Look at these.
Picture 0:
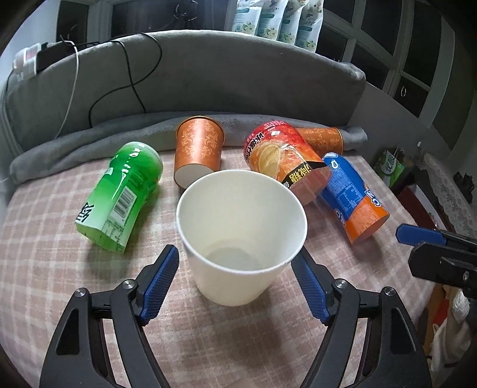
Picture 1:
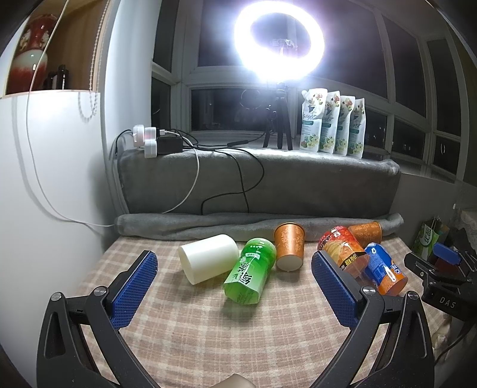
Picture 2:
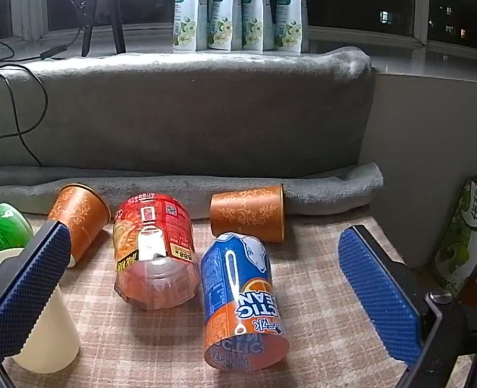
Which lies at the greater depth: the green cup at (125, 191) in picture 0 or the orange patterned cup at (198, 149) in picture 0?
the orange patterned cup
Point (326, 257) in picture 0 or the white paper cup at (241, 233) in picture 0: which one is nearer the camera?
the white paper cup at (241, 233) in picture 0
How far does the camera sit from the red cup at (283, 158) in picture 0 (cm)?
18.3 cm
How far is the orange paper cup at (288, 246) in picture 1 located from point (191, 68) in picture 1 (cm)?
108.7 cm
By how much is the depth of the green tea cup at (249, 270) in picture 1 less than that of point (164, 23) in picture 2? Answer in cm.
72.8 cm
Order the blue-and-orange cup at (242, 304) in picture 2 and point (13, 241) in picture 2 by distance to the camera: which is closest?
the blue-and-orange cup at (242, 304) in picture 2
